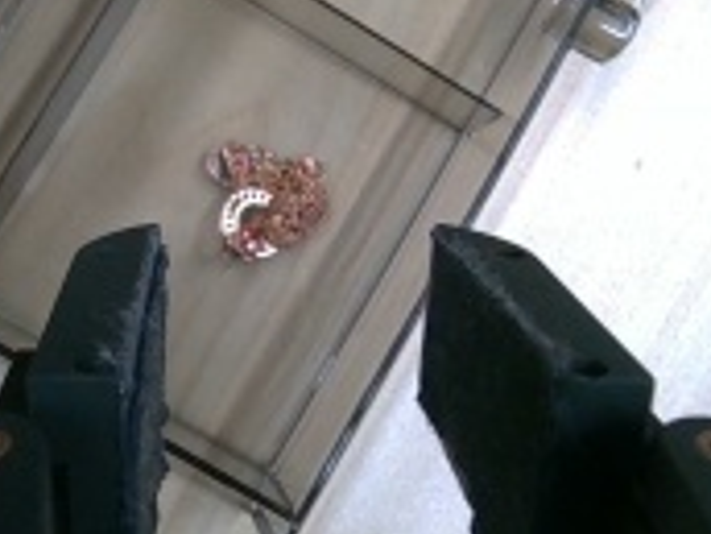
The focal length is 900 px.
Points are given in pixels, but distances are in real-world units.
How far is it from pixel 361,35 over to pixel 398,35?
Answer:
0.7 cm.
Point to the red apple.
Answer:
Not found.
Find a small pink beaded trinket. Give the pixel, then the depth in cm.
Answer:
266,196, 16.0 cm
